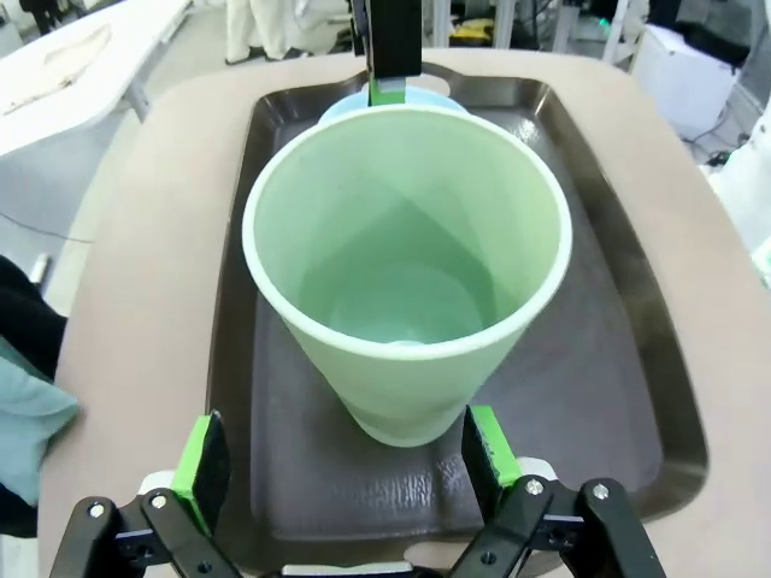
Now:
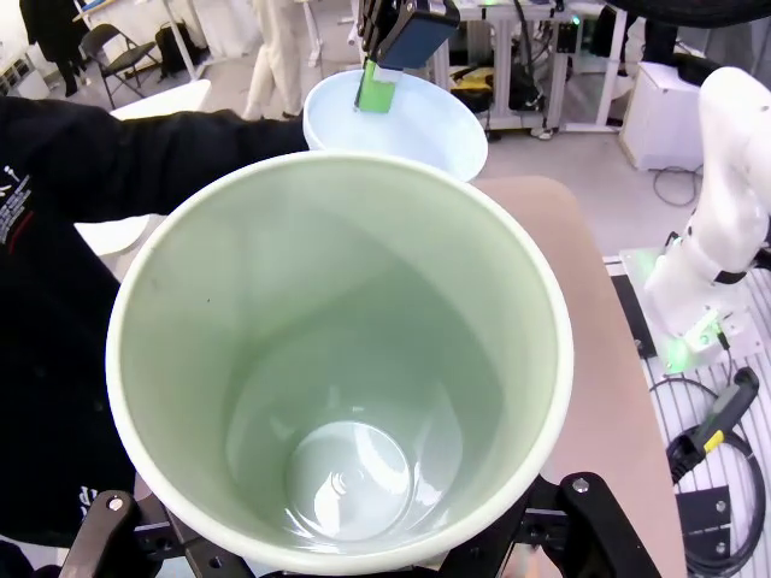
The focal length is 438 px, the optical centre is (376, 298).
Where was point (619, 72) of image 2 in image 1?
[620, 39]
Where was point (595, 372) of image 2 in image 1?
[708, 254]
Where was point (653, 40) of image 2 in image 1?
[658, 5]
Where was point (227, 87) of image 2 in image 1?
[207, 34]
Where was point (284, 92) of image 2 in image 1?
[265, 33]
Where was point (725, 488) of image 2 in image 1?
out of view
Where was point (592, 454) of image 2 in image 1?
[726, 353]
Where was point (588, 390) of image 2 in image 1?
[706, 274]
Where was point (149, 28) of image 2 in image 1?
out of view
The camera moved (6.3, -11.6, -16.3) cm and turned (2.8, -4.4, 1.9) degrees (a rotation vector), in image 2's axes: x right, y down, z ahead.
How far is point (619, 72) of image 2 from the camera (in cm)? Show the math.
Same point in image 1: (620, 39)
Lens distortion: too large to triangulate
Depth ≈ 205.8 cm
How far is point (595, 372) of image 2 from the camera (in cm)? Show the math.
Same point in image 1: (708, 254)
Lens distortion: too large to triangulate
Depth ≈ 44.3 cm
